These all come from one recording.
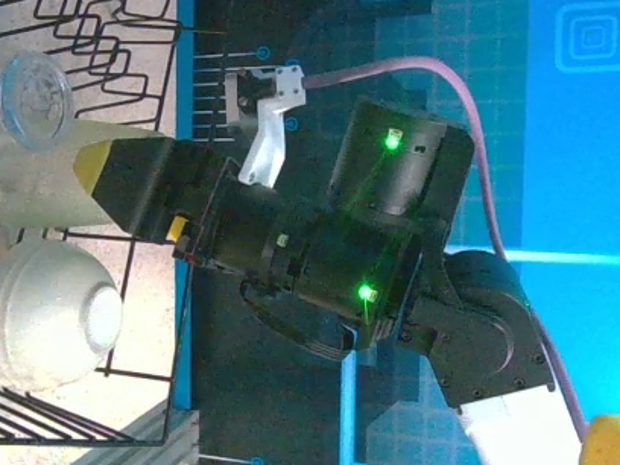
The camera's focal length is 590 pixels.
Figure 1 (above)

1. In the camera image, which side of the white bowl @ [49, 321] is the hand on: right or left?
right
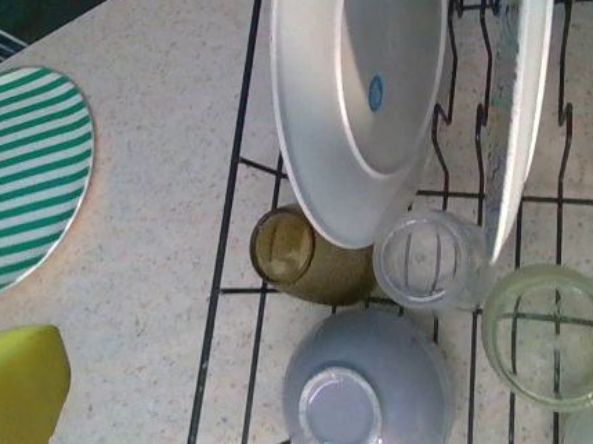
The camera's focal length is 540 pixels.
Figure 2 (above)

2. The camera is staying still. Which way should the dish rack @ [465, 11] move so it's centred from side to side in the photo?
left
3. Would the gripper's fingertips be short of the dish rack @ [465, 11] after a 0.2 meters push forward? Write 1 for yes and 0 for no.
1
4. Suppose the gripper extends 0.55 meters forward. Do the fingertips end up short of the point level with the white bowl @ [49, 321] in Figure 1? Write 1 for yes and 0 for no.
0
